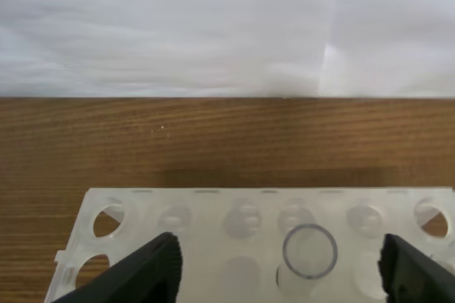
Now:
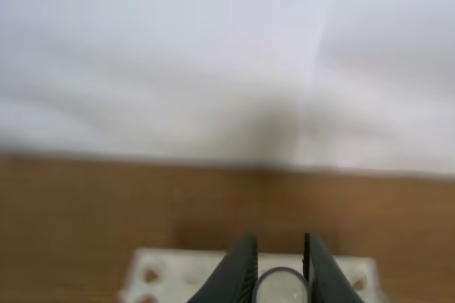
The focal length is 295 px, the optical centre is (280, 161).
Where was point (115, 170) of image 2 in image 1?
[89, 107]
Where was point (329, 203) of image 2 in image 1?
[366, 139]
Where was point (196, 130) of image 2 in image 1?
[186, 46]
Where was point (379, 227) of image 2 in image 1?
[435, 168]
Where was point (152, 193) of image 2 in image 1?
[135, 133]
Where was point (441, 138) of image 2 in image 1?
out of view
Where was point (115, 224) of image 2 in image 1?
[88, 171]
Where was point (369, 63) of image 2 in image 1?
out of view
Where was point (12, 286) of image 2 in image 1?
out of view
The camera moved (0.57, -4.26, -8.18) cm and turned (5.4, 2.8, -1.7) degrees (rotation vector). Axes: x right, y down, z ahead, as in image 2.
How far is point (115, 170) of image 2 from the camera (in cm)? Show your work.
Match in image 1: (89, 107)
Lens distortion: small
Without the rotation = (89, 107) rotated by (-5.4, -2.8, 1.7) degrees = (72, 128)
Shift in x = 72 - 115 = -43 px
Pixels from centre = 72 - 280 = -208 px
Depth = (focal length × move right - pixels from centre × move ahead) / shift = (295 × 0.57 - (-208) × (-8.18)) / (-43) = (168.15 - 1701.44) / (-43) = -1533.29 / (-43) = 35.7 cm
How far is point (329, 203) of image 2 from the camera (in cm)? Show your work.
Match in image 1: (366, 139)
Lens distortion: small
Without the rotation = (366, 139) rotated by (-5.4, -2.8, 1.7) degrees = (351, 169)
Shift in y = 169 - 203 = -34 px
Pixels from centre = 169 - 161 = 8 px
Depth = (focal length × move down - pixels from centre × move ahead) / shift = (295 × (-4.26) - 8 × (-8.18)) / (-34) = (-1256.7 - (-65.44)) / (-34) = -1191.26 / (-34) = 35.0 cm
